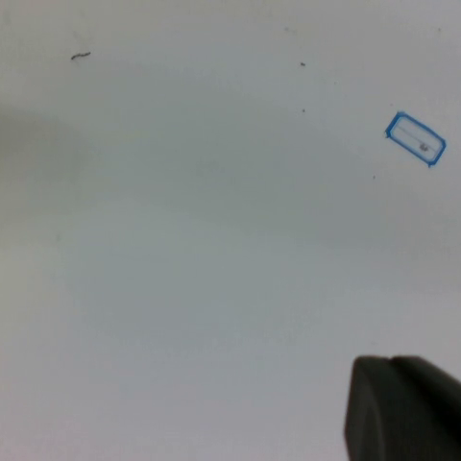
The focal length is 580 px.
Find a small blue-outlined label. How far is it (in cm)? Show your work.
Location: (415, 139)
Opposite edges: (392, 121), (441, 155)
Apparent size = √((441 − 392)² + (155 − 121)²) = 60 px
Physical size ≈ 4.0 cm
Depth = focal length × physical size / apparent size = 580 × 4.0 / 60 = 38.7 cm
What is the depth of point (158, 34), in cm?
40.3
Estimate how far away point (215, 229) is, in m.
0.357
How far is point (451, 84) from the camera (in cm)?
41.0
